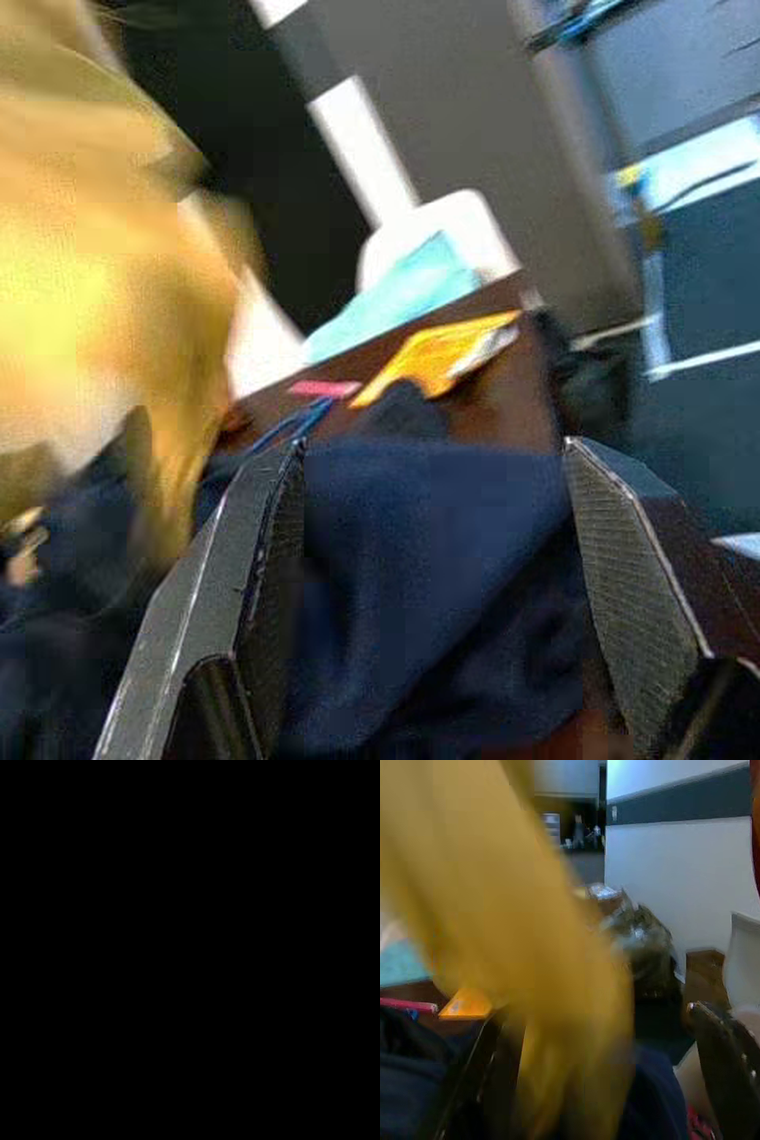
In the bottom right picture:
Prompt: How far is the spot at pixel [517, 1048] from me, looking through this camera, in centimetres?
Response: about 9.3 centimetres

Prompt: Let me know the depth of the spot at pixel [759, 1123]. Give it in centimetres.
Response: about 6.7 centimetres

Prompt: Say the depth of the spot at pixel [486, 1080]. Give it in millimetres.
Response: about 73 millimetres

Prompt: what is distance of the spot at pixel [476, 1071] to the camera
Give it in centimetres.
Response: about 7.4 centimetres

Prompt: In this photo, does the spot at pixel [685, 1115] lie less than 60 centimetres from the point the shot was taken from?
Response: yes

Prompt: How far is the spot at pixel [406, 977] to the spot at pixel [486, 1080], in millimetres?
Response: about 849 millimetres

